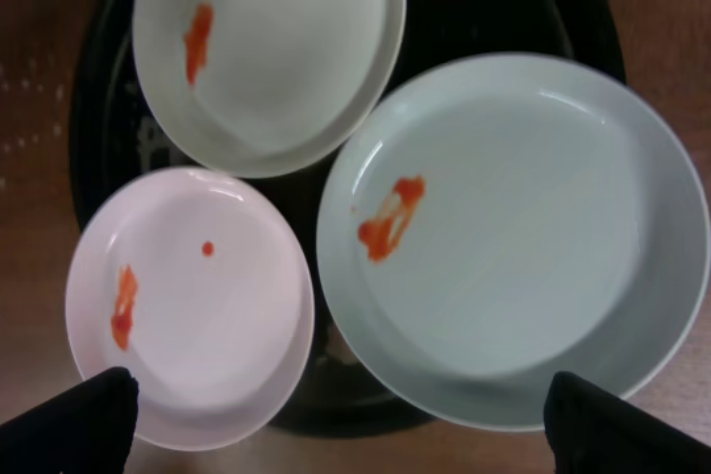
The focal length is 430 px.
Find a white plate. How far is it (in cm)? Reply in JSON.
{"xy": [540, 281], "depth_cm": 22.7}
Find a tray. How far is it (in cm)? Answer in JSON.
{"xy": [340, 406], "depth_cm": 28.4}
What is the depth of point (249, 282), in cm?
29.2
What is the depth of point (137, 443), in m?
0.354
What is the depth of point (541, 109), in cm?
21.5
